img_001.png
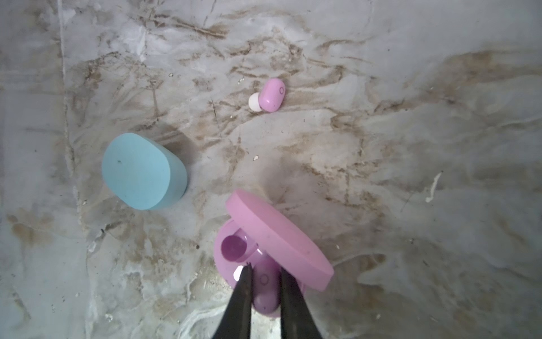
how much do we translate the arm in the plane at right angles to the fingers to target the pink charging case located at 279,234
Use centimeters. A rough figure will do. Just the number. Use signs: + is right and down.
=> (1, -3)
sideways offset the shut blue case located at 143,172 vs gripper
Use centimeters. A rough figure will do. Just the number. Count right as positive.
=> -8
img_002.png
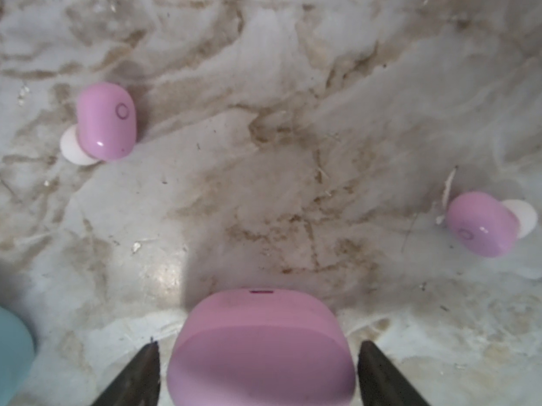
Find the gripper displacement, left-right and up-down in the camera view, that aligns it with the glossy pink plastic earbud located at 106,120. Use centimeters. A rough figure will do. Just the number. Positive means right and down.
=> (-4, -7)
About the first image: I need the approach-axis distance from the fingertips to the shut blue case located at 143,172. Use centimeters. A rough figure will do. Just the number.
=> 5
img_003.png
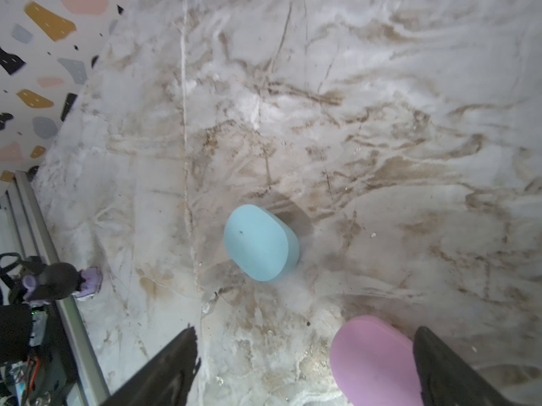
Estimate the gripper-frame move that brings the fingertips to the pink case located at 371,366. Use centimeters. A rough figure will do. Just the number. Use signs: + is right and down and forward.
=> (4, 4, 2)
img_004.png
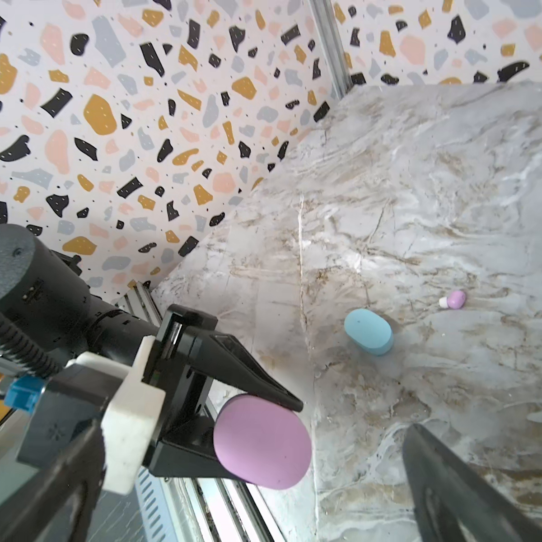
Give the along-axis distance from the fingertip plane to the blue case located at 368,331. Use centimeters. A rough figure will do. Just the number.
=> 23
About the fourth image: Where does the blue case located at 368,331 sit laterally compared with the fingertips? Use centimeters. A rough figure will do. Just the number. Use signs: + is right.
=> 14
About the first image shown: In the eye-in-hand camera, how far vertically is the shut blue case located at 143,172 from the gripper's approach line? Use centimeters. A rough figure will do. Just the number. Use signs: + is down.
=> -3
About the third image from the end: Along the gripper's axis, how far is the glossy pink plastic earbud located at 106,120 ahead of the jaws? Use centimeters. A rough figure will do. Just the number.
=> 2
